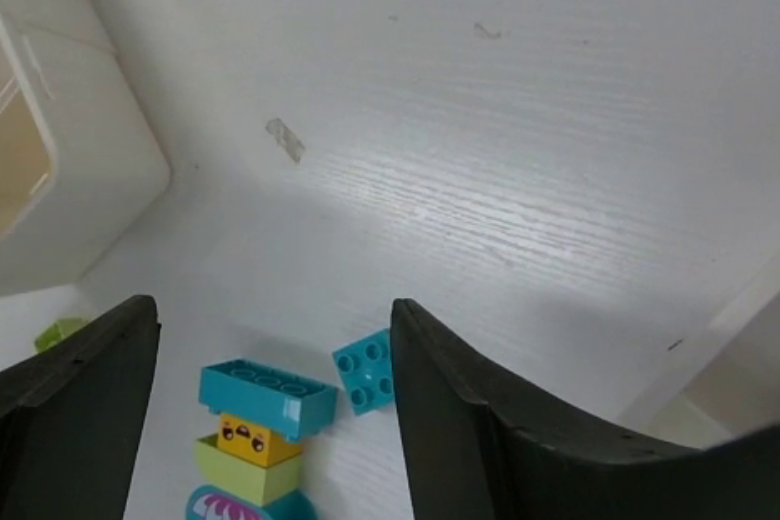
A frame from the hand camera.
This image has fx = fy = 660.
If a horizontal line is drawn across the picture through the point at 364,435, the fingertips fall above it.
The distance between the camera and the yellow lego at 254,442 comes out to 31.8cm.
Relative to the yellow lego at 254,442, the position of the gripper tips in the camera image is higher.
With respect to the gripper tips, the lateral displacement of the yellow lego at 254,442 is 1.5cm left.
